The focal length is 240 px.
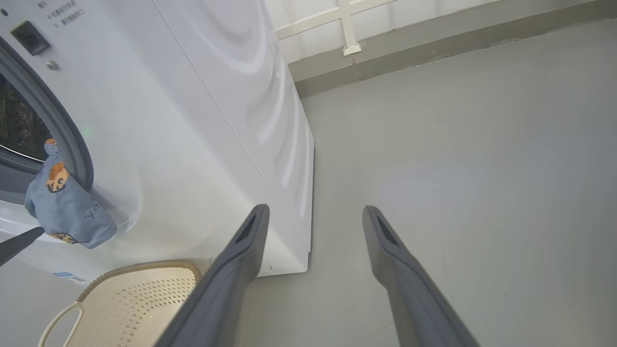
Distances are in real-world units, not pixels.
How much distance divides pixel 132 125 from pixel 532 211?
55.5 centimetres

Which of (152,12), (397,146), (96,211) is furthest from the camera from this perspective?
(397,146)

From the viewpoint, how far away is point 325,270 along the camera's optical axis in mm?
422

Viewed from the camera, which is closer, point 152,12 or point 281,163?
point 152,12

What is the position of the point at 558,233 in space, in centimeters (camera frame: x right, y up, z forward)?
(37.0, -9.0, 32.8)

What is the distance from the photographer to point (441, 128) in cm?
57.8

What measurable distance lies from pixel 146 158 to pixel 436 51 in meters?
0.945

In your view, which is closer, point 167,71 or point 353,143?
point 167,71

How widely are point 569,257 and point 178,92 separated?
0.516 metres

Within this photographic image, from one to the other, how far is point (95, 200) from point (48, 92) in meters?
0.154

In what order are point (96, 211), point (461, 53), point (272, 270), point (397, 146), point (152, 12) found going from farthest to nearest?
1. point (461, 53)
2. point (397, 146)
3. point (272, 270)
4. point (96, 211)
5. point (152, 12)

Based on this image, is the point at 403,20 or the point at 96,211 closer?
the point at 96,211

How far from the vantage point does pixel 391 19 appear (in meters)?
0.900

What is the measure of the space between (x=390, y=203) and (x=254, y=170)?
30.0 cm

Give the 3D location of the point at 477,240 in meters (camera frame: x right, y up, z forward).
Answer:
(0.269, -0.109, 0.366)

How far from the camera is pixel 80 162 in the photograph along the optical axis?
27.1 centimetres

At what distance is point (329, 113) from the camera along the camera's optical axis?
2.672ft

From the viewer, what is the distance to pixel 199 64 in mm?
231

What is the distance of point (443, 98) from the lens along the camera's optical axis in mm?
665

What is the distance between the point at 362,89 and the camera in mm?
857

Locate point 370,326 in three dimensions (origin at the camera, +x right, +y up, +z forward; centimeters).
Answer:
(9.0, -22.2, 33.5)

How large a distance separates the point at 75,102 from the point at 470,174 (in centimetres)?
59.9

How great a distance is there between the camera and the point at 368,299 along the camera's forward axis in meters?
0.362
